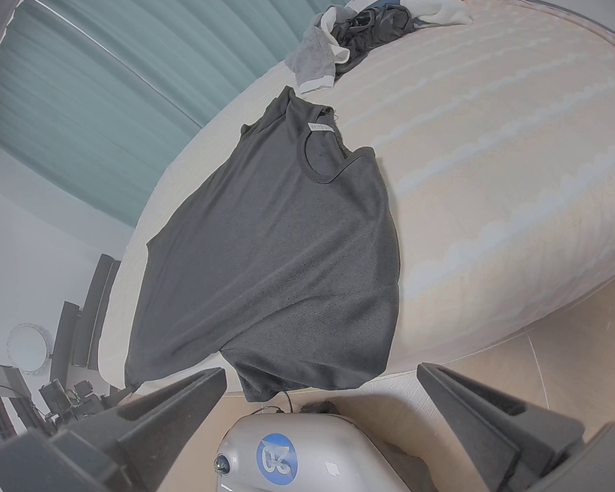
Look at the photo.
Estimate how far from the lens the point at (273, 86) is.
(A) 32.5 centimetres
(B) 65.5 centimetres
B
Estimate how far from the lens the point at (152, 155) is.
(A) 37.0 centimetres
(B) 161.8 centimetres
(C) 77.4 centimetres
B
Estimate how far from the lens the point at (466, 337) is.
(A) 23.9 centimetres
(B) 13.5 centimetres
B
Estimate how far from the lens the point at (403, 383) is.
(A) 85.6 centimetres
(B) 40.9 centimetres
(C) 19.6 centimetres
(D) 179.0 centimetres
B
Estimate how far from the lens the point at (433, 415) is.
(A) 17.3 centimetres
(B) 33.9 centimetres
B
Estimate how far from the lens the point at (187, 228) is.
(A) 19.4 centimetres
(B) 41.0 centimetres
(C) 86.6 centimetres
B
